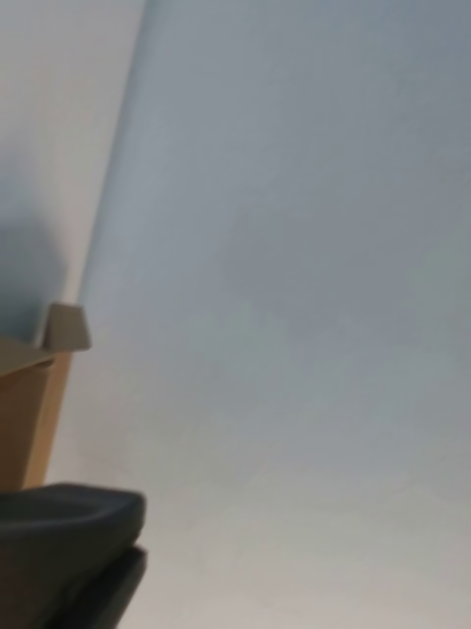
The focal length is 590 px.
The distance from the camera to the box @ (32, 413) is 61.2cm.
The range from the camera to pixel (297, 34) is 76.1cm.
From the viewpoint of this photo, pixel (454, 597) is 72.0cm away.
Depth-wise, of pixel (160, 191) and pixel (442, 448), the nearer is pixel (442, 448).
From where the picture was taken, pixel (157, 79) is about 83.0cm away.
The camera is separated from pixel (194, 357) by 82.4cm.
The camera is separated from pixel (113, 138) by 82.8cm.
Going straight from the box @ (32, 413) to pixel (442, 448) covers 47.5cm.
